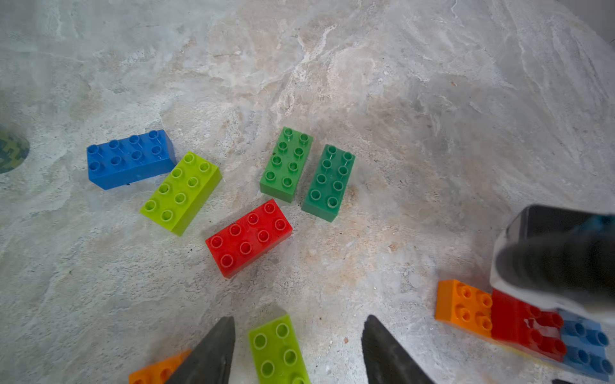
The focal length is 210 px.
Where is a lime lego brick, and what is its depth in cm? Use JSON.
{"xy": [278, 352], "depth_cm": 14.2}
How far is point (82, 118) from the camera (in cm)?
21.4
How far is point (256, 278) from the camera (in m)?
0.175
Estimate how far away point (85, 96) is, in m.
0.223
